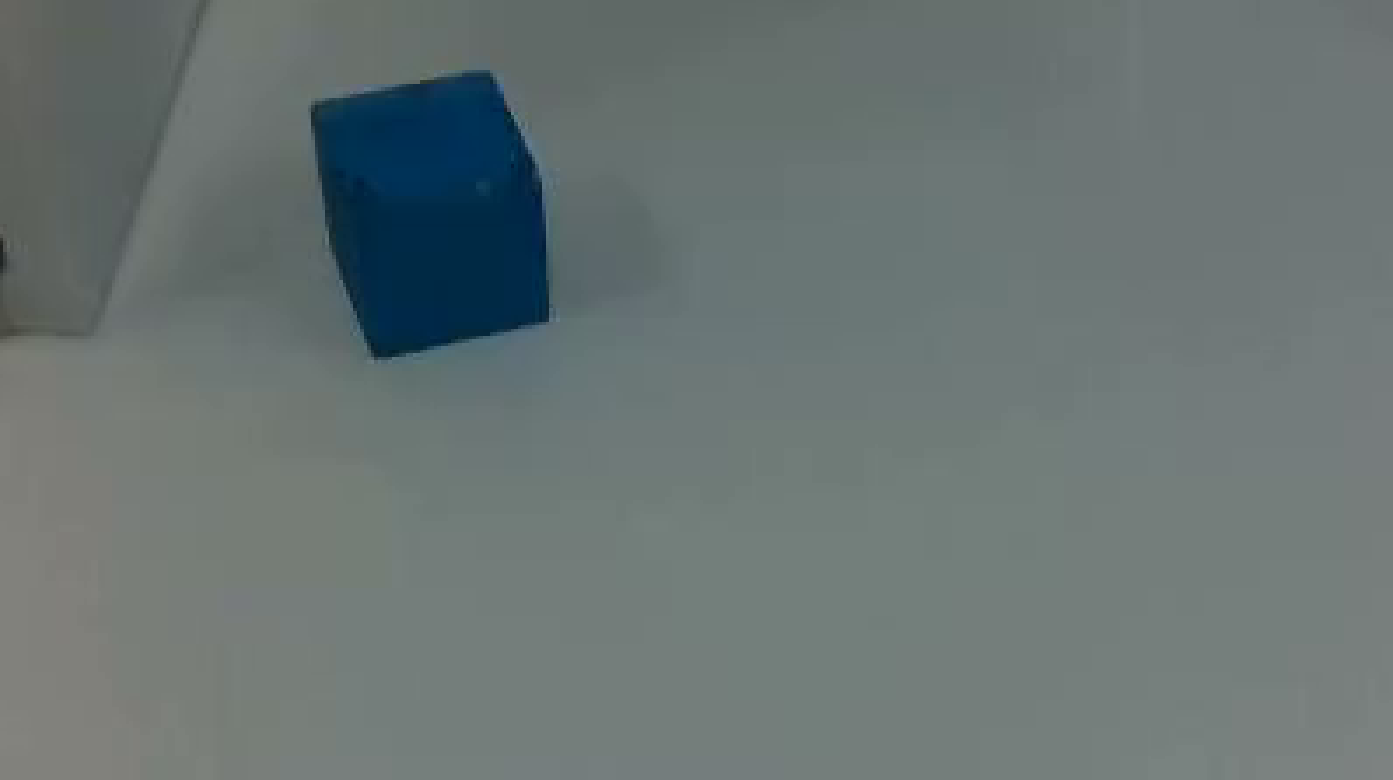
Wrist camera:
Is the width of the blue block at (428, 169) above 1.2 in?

yes

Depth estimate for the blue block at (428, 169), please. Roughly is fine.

53 cm

